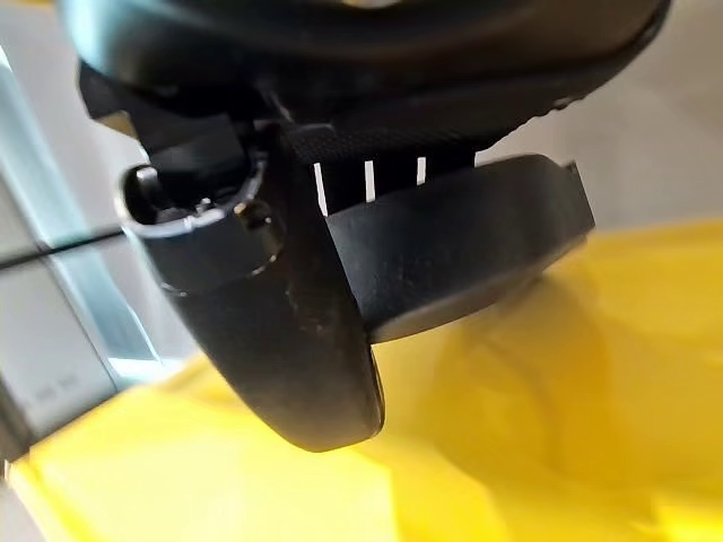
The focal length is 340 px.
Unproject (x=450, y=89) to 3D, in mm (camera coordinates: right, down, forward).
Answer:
(14, -30, 54)

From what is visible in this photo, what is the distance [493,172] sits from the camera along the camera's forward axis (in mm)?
92

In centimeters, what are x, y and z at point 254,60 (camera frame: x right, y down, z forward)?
(-1.4, -3.0, 4.6)

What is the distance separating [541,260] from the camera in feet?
0.306

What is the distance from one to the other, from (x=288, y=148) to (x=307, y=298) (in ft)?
0.088

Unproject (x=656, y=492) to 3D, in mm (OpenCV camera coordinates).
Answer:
(114, 81, 128)

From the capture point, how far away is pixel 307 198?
0.063m

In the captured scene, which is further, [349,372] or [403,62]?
[349,372]

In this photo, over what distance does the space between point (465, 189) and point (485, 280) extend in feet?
0.081

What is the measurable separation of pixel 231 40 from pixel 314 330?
0.046 metres

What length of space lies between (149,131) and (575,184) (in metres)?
0.121

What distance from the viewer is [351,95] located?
0.054m

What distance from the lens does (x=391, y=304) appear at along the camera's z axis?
0.085m

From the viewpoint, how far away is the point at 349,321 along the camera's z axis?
7.0cm

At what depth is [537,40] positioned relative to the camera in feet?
0.153

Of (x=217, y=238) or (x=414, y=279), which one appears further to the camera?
(x=414, y=279)

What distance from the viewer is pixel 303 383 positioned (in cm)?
7.1

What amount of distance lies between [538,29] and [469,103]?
13mm

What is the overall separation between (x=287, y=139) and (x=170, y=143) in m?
0.019

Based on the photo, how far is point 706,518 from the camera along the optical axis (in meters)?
0.114

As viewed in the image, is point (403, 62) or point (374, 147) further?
point (374, 147)
